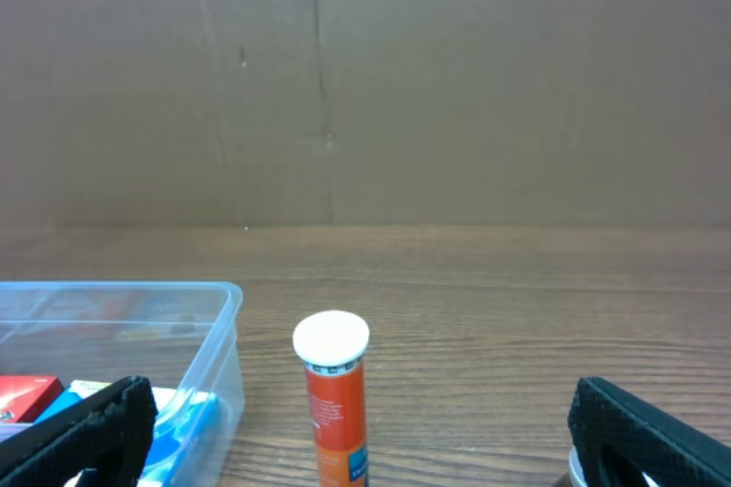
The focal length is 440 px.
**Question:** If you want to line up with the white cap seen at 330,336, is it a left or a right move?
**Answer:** left

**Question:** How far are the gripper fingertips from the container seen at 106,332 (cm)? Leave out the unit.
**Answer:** 31.6

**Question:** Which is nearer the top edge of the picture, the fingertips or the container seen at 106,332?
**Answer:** the container seen at 106,332

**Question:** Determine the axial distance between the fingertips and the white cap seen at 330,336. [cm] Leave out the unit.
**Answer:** 9.0

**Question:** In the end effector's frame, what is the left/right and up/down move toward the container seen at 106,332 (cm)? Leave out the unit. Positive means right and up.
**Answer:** [-19.7, -13.5]

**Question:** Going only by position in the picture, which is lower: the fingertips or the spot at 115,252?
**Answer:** the fingertips

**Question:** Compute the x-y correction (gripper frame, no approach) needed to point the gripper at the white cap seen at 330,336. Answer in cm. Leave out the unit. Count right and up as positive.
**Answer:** [-1.2, -4.9]

